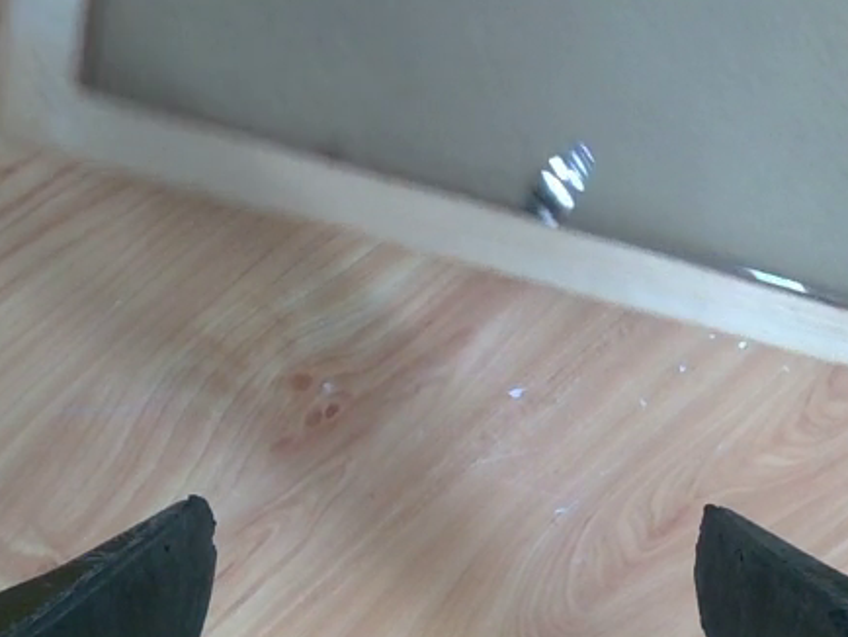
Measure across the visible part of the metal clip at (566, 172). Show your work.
Physical span ≈ 2.1 cm
Edges: (541, 219), (581, 146)
Span in pixels = √((581 - 541)² + (219 - 146)²) = 83 px
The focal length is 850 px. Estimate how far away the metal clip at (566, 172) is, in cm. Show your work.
Distance from the camera = focal length · physical span / span in pixels = 850 · 2.1 / 83 = 21.5 cm
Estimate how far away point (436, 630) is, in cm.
26.1
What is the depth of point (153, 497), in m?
0.23
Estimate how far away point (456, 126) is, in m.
0.21
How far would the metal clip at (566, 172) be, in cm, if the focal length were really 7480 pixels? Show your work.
Distance from the camera = focal length · physical span / span in pixels = 7480 · 2.1 / 83 = 189.3 cm
